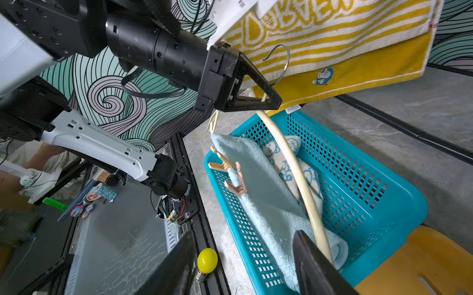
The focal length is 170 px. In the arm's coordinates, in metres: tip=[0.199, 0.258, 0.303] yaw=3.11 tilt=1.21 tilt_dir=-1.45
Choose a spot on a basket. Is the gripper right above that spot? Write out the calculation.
Basket: at (375, 207)
Going straight down, the gripper lands at: (300, 282)
Offset right in the image ≈ 0.154 m
Offset up in the image ≈ 0.095 m
Image right, in the arm's axes = (cos(yaw), sin(yaw)) = (cos(3.11), sin(3.11)) = (-1.000, 0.032)
Image up, in the arm's axes = (-sin(yaw), cos(yaw)) = (-0.032, -1.000)
Move = offset right * image right + offset up * image up = 0.154 * (-1.000, 0.032) + 0.095 * (-0.032, -1.000) = (-0.157, -0.090) m
New position = tip + move = (0.199, 0.258) + (-0.157, -0.090) = (0.042, 0.168) m
Distance to move = sqrt((-0.157)^2 + (-0.090)^2) = 0.181 m
Lined up (within 0.02 m)? 0.181 >= 0.02, so no
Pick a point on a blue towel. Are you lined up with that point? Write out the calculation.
Blue towel: at (275, 213)
Going straight down, the gripper lands at: (300, 282)
Offset right in the image ≈ -0.014 m
Offset up in the image ≈ 0.083 m
Image right, in the arm's axes = (cos(yaw), sin(yaw)) = (cos(3.11), sin(3.11)) = (-1.000, 0.032)
Image up, in the arm's axes = (-sin(yaw), cos(yaw)) = (-0.032, -1.000)
Move = offset right * image right + offset up * image up = -0.014 * (-1.000, 0.032) + 0.083 * (-0.032, -1.000) = (0.011, -0.083) m
New position = tip + move = (0.199, 0.258) + (0.011, -0.083) = (0.210, 0.175) m
Distance to move = sqrt(0.011^2 + (-0.083)^2) = 0.084 m
Lined up (within 0.02 m)? 0.084 >= 0.02, so no
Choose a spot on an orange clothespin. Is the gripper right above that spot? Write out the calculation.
Orange clothespin: at (239, 191)
Going straight down, the gripper lands at: (300, 282)
Offset right in the image ≈ -0.066 m
Offset up in the image ≈ 0.113 m
Image right, in the arm's axes = (cos(yaw), sin(yaw)) = (cos(3.11), sin(3.11)) = (-1.000, 0.032)
Image up, in the arm's axes = (-sin(yaw), cos(yaw)) = (-0.032, -1.000)
Move = offset right * image right + offset up * image up = -0.066 * (-1.000, 0.032) + 0.113 * (-0.032, -1.000) = (0.062, -0.115) m
New position = tip + move = (0.199, 0.258) + (0.062, -0.115) = (0.261, 0.143) m
Distance to move = sqrt(0.062^2 + (-0.115)^2) = 0.131 m
Lined up (within 0.02 m)? 0.131 >= 0.02, so no
